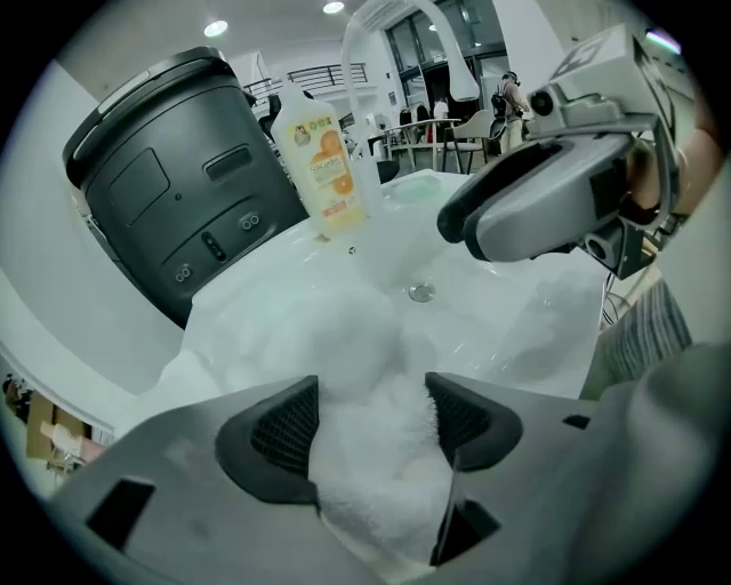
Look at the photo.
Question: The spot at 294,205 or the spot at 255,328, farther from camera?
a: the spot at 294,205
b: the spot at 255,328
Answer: a

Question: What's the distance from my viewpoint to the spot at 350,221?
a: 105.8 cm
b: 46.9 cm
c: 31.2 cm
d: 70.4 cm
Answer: c

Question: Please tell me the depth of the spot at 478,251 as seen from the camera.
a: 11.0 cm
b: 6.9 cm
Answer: b

